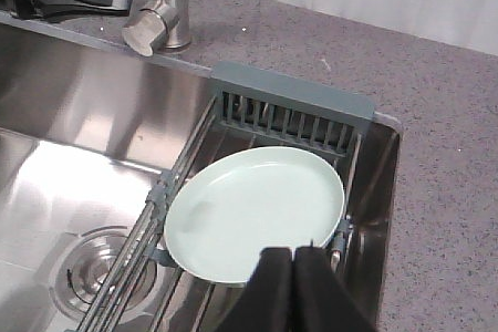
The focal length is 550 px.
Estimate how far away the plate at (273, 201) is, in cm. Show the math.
Real size ≈ 17.9 cm
Opposite edges: (170, 251), (336, 172)
Size in the image = sqrt((336 - 170)^2 + (251 - 172)^2) = 184 px
Distance = focal length * real size / size in the image = 550 * 17.9 / 184 = 53.5 cm
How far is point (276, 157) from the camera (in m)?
0.602
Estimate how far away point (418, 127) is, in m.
0.612
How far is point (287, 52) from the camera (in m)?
0.676
